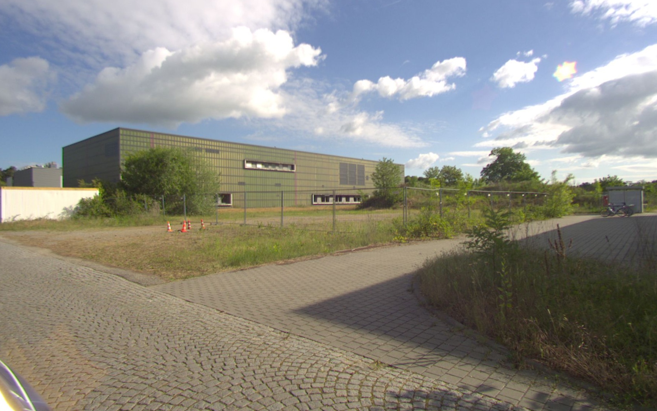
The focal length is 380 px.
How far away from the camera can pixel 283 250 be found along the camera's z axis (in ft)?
34.6

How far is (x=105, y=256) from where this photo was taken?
11.2m

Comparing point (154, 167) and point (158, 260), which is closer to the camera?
point (158, 260)

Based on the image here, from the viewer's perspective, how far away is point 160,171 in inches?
1345

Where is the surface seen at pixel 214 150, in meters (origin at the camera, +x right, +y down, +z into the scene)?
(-16.40, -7.67, 54.86)

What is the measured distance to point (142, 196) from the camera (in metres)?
31.1

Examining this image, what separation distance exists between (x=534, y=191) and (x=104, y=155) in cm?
6450

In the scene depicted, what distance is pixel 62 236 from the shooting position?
61.0ft

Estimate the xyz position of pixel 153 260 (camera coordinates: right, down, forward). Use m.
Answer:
(-4.57, 1.40, 10.00)

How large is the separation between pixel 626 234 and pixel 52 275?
17.0 metres

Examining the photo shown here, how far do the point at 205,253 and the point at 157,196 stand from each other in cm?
2495

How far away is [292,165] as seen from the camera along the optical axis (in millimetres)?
66612

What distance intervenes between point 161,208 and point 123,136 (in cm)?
1743

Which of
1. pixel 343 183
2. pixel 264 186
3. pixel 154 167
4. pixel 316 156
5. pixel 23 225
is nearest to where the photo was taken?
pixel 23 225

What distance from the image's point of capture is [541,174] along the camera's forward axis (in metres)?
73.3

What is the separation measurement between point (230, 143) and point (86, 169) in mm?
19726

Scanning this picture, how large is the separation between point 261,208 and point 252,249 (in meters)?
47.2

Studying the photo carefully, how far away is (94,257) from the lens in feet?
36.1

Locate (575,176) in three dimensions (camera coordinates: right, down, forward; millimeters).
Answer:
(19585, -2214, 30651)

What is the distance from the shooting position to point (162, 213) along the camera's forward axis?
3334 centimetres

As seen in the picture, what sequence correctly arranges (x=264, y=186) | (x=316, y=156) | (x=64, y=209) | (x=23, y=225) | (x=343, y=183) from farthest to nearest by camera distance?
(x=343, y=183) → (x=316, y=156) → (x=264, y=186) → (x=64, y=209) → (x=23, y=225)

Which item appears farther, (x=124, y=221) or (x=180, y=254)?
(x=124, y=221)

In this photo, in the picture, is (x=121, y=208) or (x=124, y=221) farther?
(x=121, y=208)
